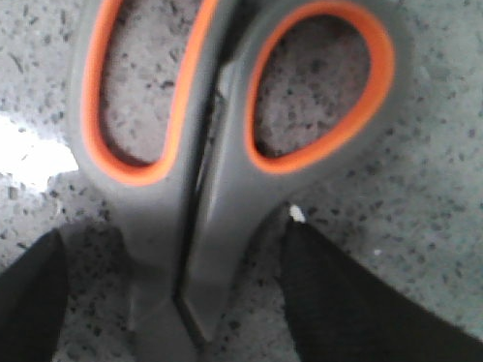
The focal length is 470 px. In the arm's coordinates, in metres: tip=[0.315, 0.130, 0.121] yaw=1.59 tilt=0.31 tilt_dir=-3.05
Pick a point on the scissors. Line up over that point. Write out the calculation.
Scissors: pixel (187, 228)
Spot straight below the gripper: (179, 262)
Gap right in the picture: about 0.002 m
Gap up in the picture: about 0.008 m
Picture right, in the arm's axes = (cos(yaw), sin(yaw)) = (cos(1.59), sin(1.59)) = (-0.019, 1.000)
Picture up, in the arm's axes = (-sin(yaw), cos(yaw)) = (-1.000, -0.019)
Move = gap right * picture right + gap up * picture up = 0.002 * (-0.019, 1.000) + 0.008 * (-1.000, -0.019) = (-0.008, 0.002) m
Target = tip + move = (0.315, 0.130) + (-0.008, 0.002) = (0.307, 0.132) m
Length of the move = sqrt((-0.008)^2 + 0.002^2) = 0.008 m
Lined up already (within 0.02 m)? 0.008 < 0.02, so yes
